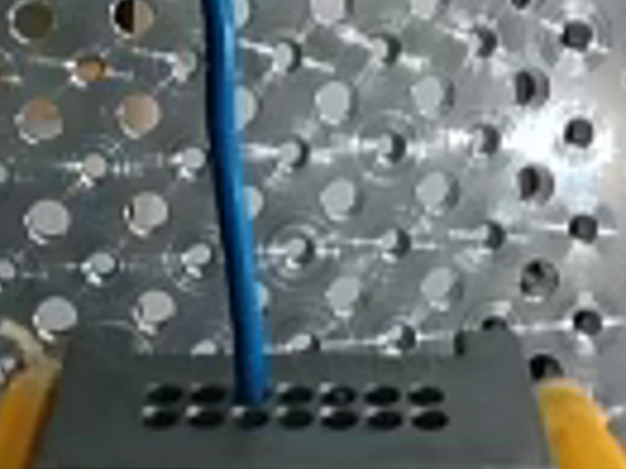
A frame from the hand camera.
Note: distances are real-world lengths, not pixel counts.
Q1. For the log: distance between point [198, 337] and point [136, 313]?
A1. Straight line: 14 mm.

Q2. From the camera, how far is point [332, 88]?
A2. About 292 mm from the camera.

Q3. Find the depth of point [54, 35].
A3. Roughly 283 mm from the viewpoint.

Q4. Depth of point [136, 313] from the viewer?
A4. Its depth is about 291 mm.

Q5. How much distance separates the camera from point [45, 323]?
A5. About 289 mm from the camera.

